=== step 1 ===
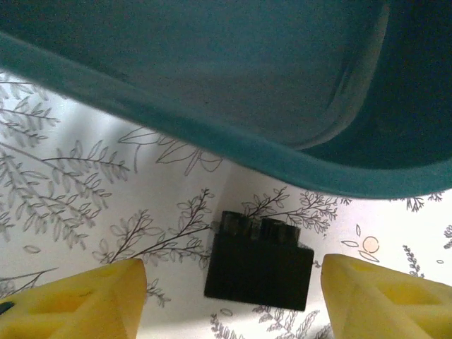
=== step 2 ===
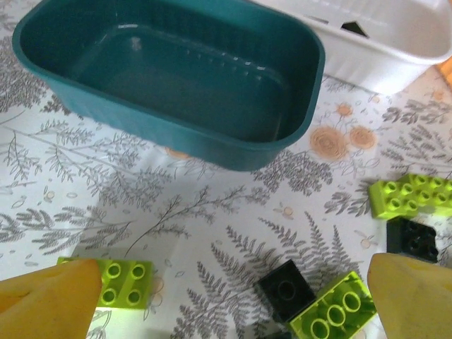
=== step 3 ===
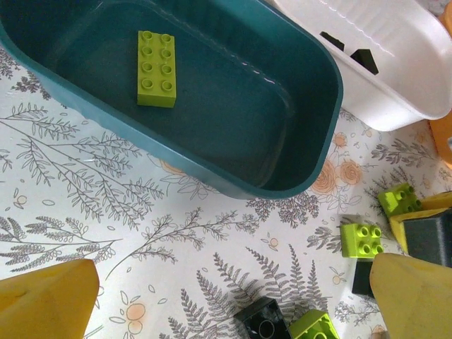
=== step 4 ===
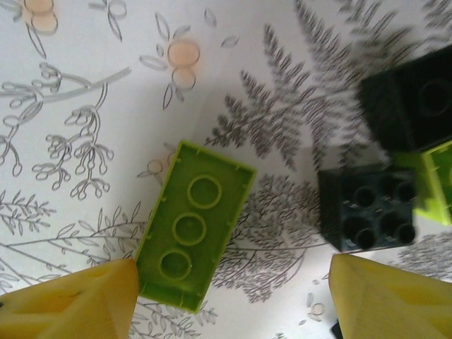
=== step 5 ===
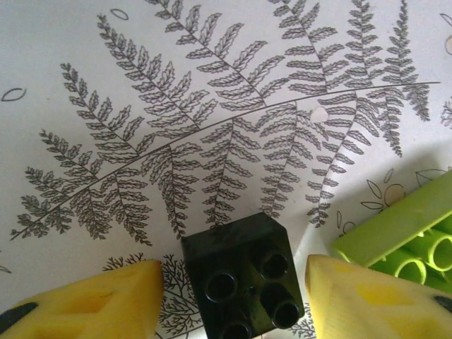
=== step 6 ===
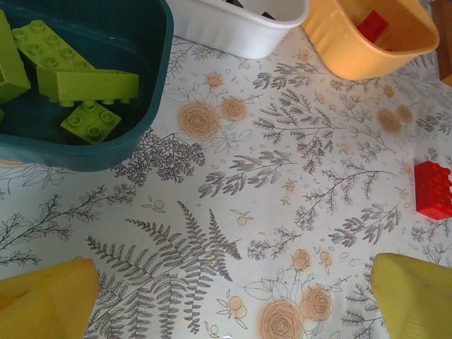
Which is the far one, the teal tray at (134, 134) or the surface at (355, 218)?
The surface at (355, 218)

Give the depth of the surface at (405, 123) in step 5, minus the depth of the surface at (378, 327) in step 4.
4.6 centimeters

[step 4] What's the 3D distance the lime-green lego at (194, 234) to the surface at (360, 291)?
6.0 centimeters

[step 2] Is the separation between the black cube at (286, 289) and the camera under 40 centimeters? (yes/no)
Yes

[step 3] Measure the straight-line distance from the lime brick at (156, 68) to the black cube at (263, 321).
21.9 centimeters

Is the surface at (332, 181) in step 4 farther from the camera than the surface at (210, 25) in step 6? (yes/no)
No

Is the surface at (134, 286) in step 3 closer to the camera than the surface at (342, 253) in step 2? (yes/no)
Yes

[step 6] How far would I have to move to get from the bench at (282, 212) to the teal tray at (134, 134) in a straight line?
15.5 centimeters

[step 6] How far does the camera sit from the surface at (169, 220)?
22.4 centimeters

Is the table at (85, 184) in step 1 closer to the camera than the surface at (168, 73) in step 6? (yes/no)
Yes

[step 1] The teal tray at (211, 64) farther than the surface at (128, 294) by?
3.2 centimeters

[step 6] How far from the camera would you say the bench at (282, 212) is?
26.1 centimeters

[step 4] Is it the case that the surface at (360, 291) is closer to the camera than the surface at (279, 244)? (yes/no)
Yes

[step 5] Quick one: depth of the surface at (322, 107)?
10.2 centimeters

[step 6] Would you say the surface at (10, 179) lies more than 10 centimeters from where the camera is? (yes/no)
Yes

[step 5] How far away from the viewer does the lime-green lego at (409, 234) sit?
9.0 centimeters

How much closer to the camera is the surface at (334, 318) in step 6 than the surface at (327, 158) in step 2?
3.7 centimeters

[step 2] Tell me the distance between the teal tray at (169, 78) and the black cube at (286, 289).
23.1 centimeters

